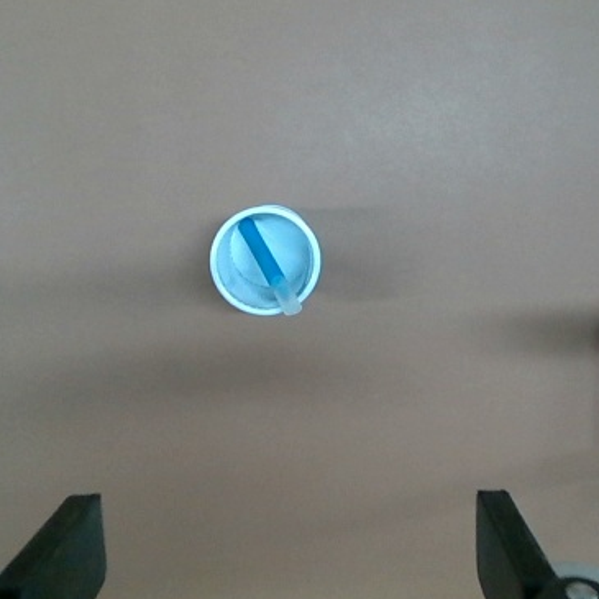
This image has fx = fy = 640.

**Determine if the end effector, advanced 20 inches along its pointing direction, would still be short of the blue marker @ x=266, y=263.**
No

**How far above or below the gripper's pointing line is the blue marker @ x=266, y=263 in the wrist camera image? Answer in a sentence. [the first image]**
The blue marker @ x=266, y=263 is 1.0 inches up.

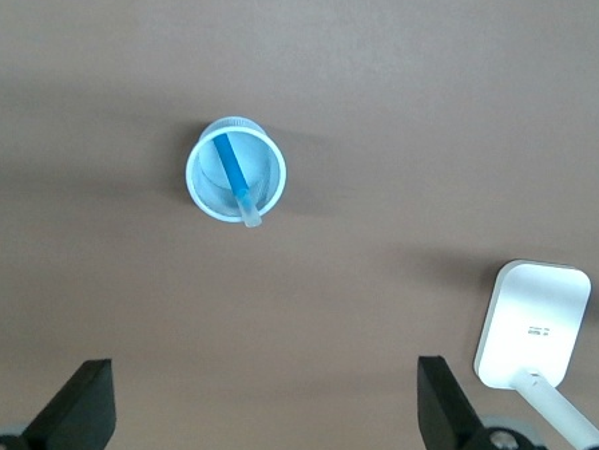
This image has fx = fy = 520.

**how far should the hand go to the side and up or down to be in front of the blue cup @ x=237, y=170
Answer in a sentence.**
Move 1.8 inches left and 1.2 inches up.

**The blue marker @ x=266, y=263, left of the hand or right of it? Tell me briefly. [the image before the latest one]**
Left!

